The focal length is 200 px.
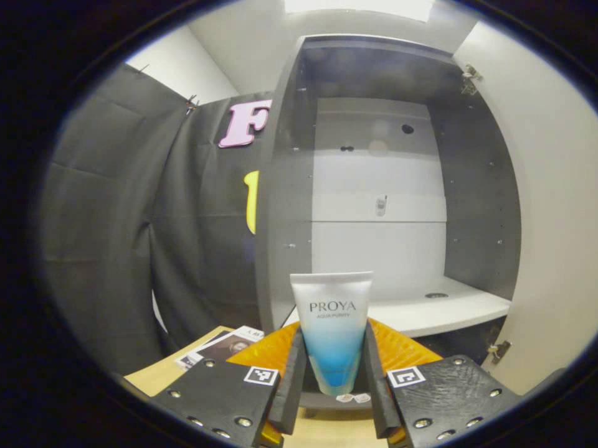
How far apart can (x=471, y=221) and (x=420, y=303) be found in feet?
0.79

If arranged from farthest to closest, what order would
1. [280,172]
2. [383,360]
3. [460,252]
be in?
[460,252], [280,172], [383,360]

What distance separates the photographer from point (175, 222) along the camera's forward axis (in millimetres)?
832

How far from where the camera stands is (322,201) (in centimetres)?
52.6

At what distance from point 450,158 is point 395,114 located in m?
0.26

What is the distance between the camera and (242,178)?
0.84 metres

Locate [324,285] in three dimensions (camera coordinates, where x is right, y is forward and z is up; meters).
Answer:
(0.014, 0.109, -0.041)

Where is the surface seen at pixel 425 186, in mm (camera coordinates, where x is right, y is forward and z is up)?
(351, 470, 124)

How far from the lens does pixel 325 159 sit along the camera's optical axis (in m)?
0.54

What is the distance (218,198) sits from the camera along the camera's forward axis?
2.752 feet

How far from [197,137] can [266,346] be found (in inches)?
45.72

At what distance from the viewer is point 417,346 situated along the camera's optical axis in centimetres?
7.9

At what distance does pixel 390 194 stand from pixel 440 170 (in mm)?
191

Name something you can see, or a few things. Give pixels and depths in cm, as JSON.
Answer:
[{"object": "cabinet", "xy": [372, 186], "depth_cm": 50.3}, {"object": "white-and-blue cosmetic tube", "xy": [332, 326], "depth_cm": 10.6}]

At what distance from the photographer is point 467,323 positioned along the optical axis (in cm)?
16.5

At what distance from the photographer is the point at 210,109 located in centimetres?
93.9

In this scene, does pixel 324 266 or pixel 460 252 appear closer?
pixel 460 252

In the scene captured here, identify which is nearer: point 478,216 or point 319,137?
point 478,216
